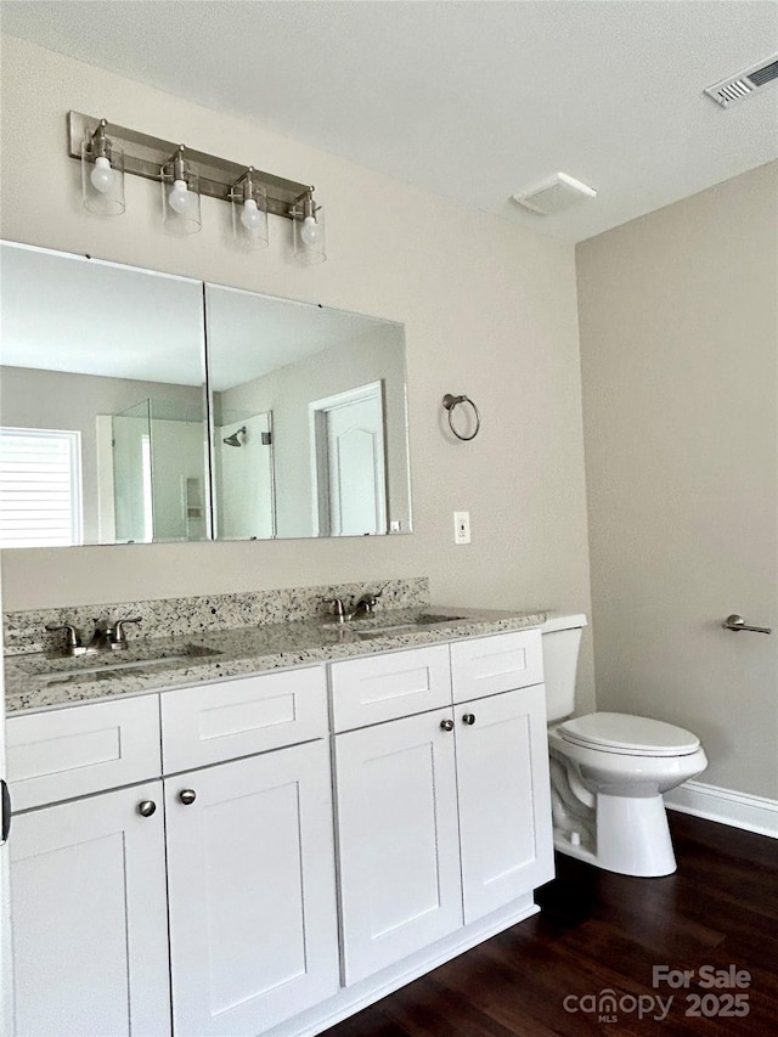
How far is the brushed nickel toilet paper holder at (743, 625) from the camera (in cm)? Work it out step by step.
Edges: (723, 620), (771, 631)
Actual span ≈ 17.9 cm
Span in pixels = √((771 - 723)² + (631 - 620)²) = 49 px
Focal length ≈ 750 px
Distance = focal length × actual span / span in pixels = 750 × 17.9 / 49 = 274.0 cm
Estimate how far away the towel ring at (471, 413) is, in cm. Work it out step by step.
Edges: (451, 393), (465, 443)
Actual span ≈ 18.9 cm
Span in pixels = √((465 - 451)² + (443 - 393)²) = 52 px
Distance = focal length × actual span / span in pixels = 750 × 18.9 / 52 = 272.6 cm
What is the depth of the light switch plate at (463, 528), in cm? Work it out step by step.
Edges: (461, 511), (463, 545)
Actual span ≈ 12.5 cm
Span in pixels = √((463 - 461)² + (545 - 511)²) = 34 px
Distance = focal length × actual span / span in pixels = 750 × 12.5 / 34 = 275.7 cm
